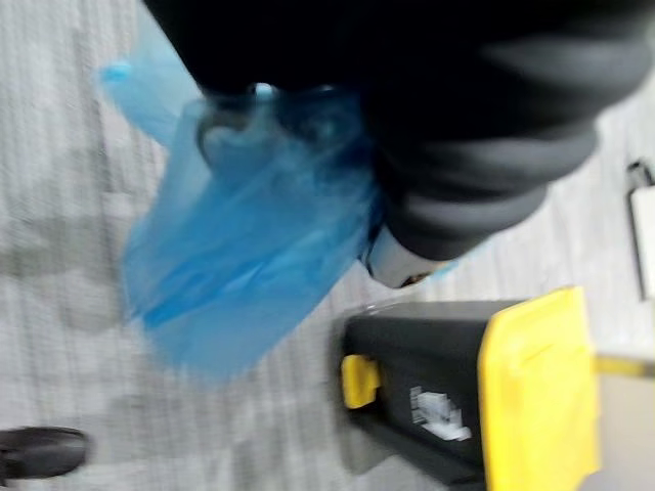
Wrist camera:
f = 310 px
the surface at column 357, row 375 camera depth: 26.4 inches
the surface at column 557, row 402 camera distance: 17.7 inches
the surface at column 225, row 146 distance from viewpoint: 3.2 inches
the surface at column 219, row 285 camera range: 3.8 inches
point-to-point distance the surface at column 357, row 375–the surface at column 225, row 146: 26.0 inches
distance from the surface at column 346, row 441 to the surface at column 219, row 285: 30.6 inches
